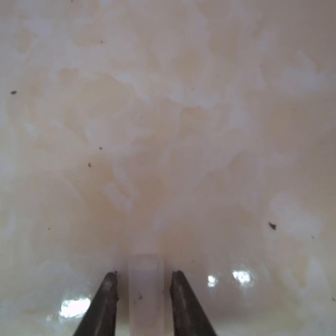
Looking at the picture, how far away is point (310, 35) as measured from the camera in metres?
0.10

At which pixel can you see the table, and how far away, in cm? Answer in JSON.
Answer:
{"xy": [9, 107], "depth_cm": 8.7}

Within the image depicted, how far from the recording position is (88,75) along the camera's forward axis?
9.0 centimetres

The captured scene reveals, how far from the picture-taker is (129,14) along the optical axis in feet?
0.30

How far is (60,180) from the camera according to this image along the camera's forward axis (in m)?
0.09

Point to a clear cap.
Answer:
(145,297)

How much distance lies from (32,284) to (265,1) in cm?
16.0

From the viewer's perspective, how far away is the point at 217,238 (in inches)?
3.94

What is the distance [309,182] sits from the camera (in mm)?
102

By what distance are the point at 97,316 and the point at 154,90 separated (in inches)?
3.33

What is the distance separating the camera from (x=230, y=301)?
0.10 meters

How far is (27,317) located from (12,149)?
0.250ft

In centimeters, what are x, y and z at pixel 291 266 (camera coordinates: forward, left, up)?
(10.4, -5.6, -4.2)

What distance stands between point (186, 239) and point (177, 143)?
4.2 cm

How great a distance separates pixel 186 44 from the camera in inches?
3.68

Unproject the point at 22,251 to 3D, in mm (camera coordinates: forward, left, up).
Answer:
(92, 69, -37)
